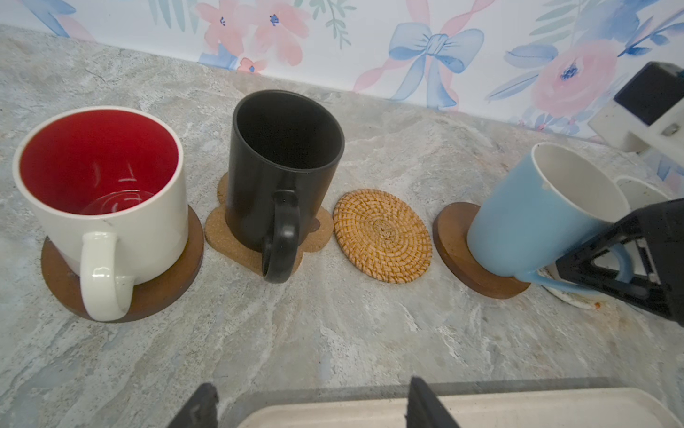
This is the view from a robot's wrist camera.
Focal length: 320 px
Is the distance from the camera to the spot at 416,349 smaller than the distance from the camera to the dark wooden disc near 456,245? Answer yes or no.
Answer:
yes
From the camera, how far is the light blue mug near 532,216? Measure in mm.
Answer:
276
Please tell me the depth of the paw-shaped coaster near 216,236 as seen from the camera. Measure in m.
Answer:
0.258
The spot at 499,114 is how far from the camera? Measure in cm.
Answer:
61.1
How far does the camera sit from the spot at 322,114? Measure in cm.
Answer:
24.6
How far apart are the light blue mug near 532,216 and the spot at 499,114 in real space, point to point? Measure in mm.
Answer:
396
